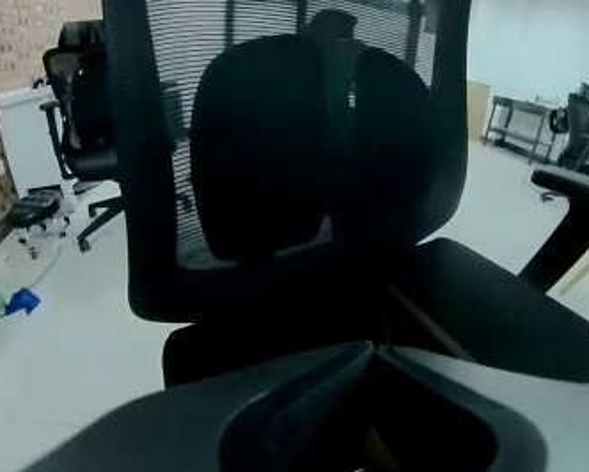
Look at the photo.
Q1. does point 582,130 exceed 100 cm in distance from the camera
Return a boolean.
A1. true

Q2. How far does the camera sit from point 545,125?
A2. approximately 298.9 cm

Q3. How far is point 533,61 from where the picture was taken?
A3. approximately 293.6 cm

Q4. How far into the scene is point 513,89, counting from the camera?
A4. approximately 353.5 cm

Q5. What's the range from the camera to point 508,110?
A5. approximately 376.2 cm

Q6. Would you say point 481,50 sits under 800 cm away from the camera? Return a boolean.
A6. true

